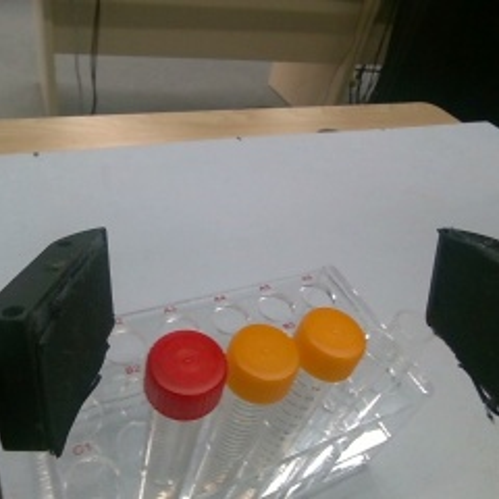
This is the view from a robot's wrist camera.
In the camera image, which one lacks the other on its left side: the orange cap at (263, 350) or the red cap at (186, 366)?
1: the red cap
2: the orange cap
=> 1
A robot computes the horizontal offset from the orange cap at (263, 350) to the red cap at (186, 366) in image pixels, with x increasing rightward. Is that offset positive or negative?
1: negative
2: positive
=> 1
